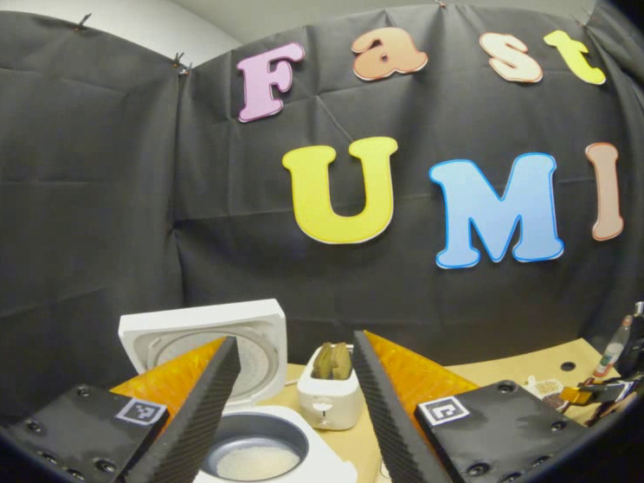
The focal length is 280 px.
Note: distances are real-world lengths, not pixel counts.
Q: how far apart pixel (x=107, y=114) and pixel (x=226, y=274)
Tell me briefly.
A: About 825 millimetres.
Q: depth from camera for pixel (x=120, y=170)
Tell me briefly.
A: Roughly 769 millimetres from the viewpoint.
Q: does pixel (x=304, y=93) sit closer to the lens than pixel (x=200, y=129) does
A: yes
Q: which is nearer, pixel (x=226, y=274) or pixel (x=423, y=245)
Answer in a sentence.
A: Pixel (x=423, y=245) sits closer.
